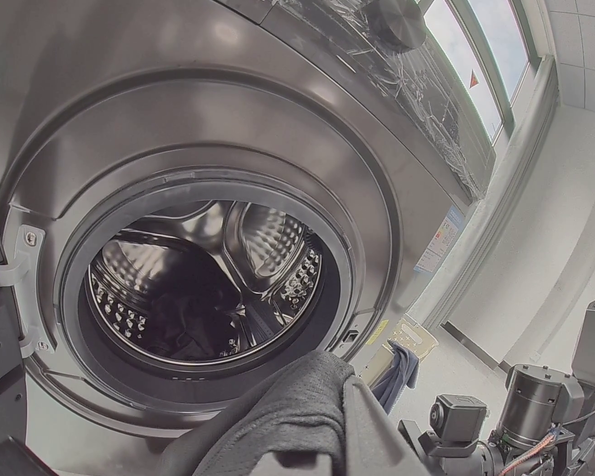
Input: Work out how far point (472, 353) is from the camera's viewpoint. Round it.
Output: 69 inches
Input: I want to know how far point (478, 57) is from the camera. Round it.
Output: 43 inches
Input: which one is more distant point (158, 442) or point (271, 318)
Output: point (271, 318)
Input: Check whether the distance from the camera to point (510, 204) is below 40 inches.
Output: nope
Input: Let me know the depth of point (140, 236). Round it.
Output: 17 inches
Input: In this picture, how far from the camera is point (374, 386)? Round it.
Output: 22 inches
